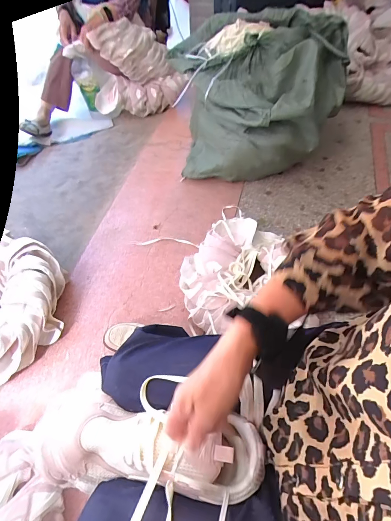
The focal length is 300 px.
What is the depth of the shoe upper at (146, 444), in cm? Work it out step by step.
Edges: (35, 433), (262, 441)
Actual span ≈ 29.3 cm
Apparent span = sqrt((262 - 35)^2 + (441 - 433)^2) = 227 px
Depth = focal length * actual span / apparent span = 300 * 29.3 / 227 = 38.7 cm
